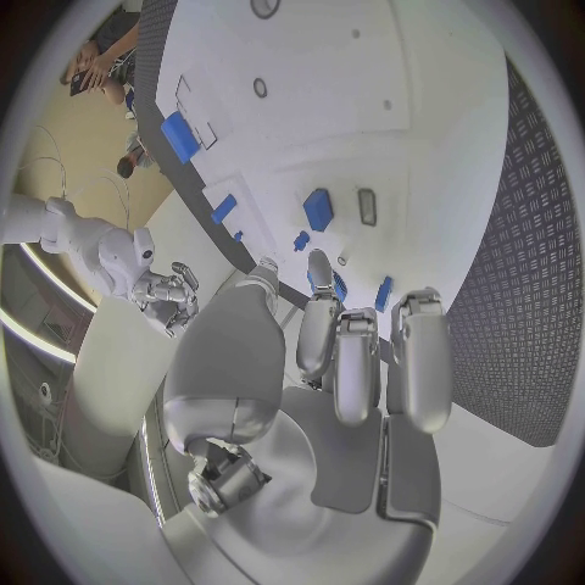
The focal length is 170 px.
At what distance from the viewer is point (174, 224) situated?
1.07 m

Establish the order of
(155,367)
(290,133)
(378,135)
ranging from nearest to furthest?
1. (378,135)
2. (290,133)
3. (155,367)

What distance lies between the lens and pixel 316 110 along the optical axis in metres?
0.07

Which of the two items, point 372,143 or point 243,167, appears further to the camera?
point 243,167

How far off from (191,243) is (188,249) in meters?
0.05

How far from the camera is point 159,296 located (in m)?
0.20

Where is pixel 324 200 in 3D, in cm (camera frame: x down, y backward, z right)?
(-5.6, -11.4, 2.2)

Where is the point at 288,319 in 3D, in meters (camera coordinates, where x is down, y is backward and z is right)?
(0.153, -1.220, -0.052)

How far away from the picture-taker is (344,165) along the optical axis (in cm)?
9.1

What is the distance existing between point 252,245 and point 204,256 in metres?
1.30

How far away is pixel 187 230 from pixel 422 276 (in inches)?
59.76

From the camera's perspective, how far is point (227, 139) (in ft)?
0.46

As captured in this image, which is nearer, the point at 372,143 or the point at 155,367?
the point at 372,143

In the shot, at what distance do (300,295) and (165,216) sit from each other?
4.319 feet

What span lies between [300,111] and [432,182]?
8.4cm

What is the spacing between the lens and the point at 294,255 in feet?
0.78

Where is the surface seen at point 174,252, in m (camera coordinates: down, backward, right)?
(-0.274, -1.128, -0.993)

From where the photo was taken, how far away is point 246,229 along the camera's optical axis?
10.00 inches

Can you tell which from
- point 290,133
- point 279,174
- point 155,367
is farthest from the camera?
point 155,367

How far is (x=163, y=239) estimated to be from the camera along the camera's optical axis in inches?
40.84

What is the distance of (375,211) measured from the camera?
9.8 centimetres

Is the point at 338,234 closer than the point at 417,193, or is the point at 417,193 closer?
the point at 417,193

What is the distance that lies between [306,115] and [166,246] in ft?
4.77
